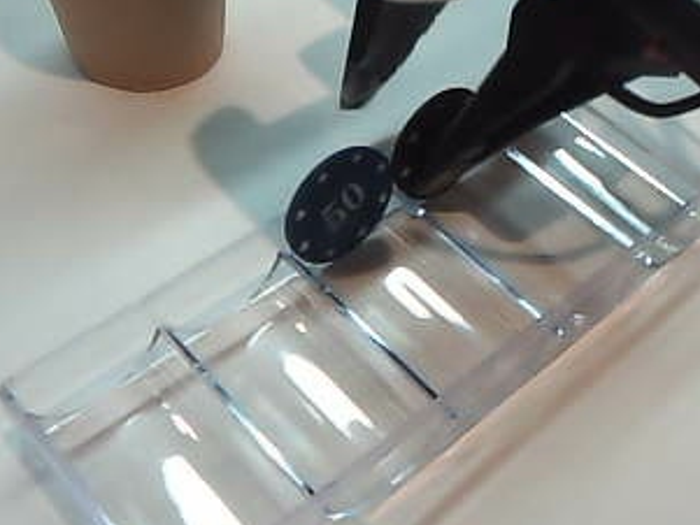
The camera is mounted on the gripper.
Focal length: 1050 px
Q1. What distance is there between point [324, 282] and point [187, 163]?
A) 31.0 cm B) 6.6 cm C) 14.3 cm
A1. B)

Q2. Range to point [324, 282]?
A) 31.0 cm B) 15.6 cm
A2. A)

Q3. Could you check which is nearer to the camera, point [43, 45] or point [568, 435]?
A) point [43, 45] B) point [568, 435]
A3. B)

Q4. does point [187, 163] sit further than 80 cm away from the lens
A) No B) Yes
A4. A)

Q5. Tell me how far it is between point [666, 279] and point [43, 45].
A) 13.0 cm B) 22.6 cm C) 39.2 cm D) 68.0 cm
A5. B)

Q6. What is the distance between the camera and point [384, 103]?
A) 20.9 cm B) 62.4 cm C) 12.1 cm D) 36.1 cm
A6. D)

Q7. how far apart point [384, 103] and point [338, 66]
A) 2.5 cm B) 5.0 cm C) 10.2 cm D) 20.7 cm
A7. A)

